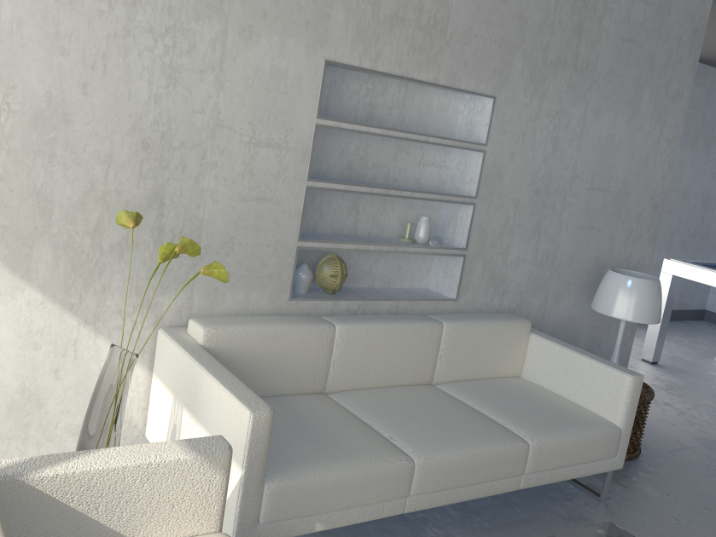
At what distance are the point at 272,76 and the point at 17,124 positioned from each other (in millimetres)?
918

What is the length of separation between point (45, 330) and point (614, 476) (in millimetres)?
2629

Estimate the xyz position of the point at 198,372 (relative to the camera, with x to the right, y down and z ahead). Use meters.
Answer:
(-0.52, 0.34, 2.51)

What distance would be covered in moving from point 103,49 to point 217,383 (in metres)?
1.17

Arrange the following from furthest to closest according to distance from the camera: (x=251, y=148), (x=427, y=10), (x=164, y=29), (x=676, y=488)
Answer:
(x=676, y=488)
(x=427, y=10)
(x=251, y=148)
(x=164, y=29)

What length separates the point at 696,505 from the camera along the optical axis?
11.3 ft

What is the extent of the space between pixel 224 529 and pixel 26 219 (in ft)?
3.91

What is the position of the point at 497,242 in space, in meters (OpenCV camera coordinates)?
(0.69, -0.13, 3.73)

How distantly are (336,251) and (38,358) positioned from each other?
1.36 m

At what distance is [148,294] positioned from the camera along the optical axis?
9.21 ft

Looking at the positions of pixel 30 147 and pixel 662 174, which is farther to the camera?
pixel 662 174

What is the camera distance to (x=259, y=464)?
2.25 metres

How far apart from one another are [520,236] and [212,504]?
2340 mm

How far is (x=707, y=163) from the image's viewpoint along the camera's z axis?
7347 millimetres

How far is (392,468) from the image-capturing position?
2538 mm

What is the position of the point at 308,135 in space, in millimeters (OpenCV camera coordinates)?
(-197, -532, 3006)

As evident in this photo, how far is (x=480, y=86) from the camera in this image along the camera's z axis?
135 inches

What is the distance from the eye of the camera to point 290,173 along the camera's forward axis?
301 centimetres

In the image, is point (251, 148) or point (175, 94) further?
point (251, 148)

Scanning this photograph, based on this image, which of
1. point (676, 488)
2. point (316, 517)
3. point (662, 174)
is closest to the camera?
point (316, 517)

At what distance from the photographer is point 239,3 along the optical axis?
2719mm

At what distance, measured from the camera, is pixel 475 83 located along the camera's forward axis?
341 cm

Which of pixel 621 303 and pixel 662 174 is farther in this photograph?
pixel 662 174
